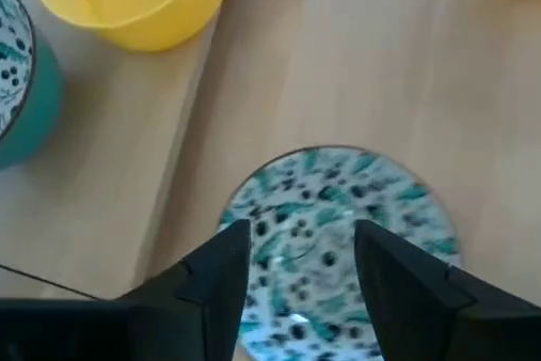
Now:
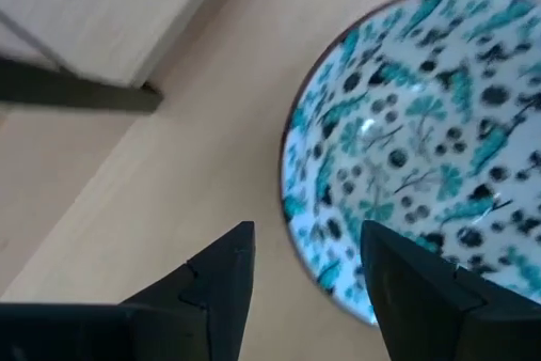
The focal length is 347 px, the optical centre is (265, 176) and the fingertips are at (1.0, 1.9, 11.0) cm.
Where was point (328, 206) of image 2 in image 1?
[288, 316]
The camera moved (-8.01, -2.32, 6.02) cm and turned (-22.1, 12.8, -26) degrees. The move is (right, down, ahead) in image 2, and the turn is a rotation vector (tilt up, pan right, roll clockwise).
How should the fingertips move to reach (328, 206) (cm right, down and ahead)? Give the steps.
Same point in image 1: (288, 316)
Lens distortion: small
Without the rotation = (288, 316) rotated by (22.1, -12.8, 26) degrees = (181, 160)
Disparity in x = 181 - 328 = -147 px
Pixels from centre = 181 - 265 = -84 px
Depth = (focal length * move right - pixels from centre * move ahead) / disparity = (347 * (-8.01) - (-84) * 6.02) / (-147) = (-2779.47 - (-505.68)) / (-147) = -2273.79 / (-147) = 15.5 cm
Right of the camera = (x - centre x) * depth / focal length = (328 - 265) * 15.5 / 347 = 2.8 cm
Down from the camera = (y - centre y) * depth / focal length = (206 - 176) * 15.5 / 347 = 1.3 cm
From the fingertips = (right, down, depth) - fingertips = (2.8, 1.3, 15.5) - (1.0, 1.9, 11.0) = (1.8, -0.6, 4.5) cm
Between the fingers? no
